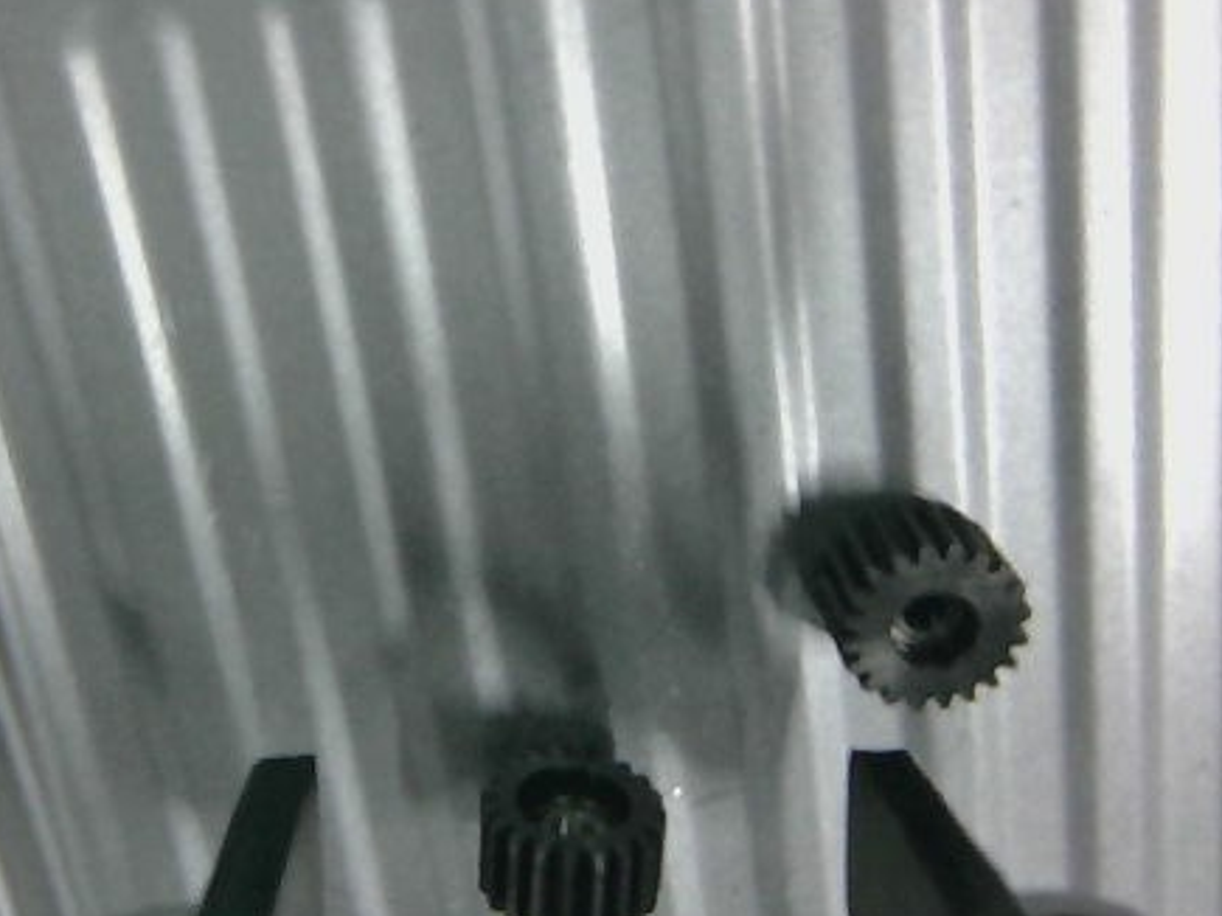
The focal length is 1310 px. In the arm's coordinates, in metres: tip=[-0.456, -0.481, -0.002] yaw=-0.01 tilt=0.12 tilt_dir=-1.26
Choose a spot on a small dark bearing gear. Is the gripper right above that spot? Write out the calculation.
Small dark bearing gear: at (574, 824)
Spot straight below the gripper: (579, 816)
Offset right in the picture: about -0.001 m
Offset up in the picture: about 0.005 m
Picture right, in the arm's axes = (cos(yaw), sin(yaw)) = (cos(-0.01), sin(-0.01)) = (1.000, -0.010)
Picture up, in the arm's axes = (-sin(yaw), cos(yaw)) = (0.010, 1.000)
Move = offset right * picture right + offset up * picture up = -0.001 * (1.000, -0.010) + 0.005 * (0.010, 1.000) = (-0.001, 0.005) m
New position = tip + move = (-0.456, -0.481) + (-0.001, 0.005) = (-0.457, -0.476) m
Length of the move = sqrt((-0.001)^2 + 0.005^2) = 0.005 m
Lined up (within 0.02 m)? 0.005 < 0.02, so yes
